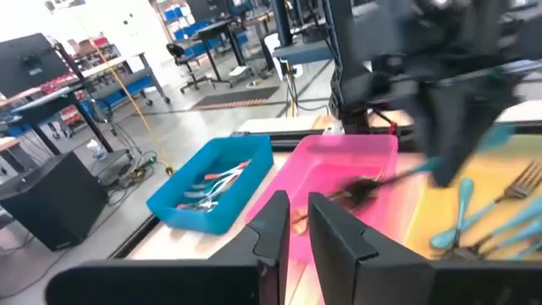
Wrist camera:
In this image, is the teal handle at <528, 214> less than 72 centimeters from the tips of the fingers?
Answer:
Yes
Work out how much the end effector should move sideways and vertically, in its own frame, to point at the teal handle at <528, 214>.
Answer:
31.6 centimeters to the right, 13.6 centimeters down
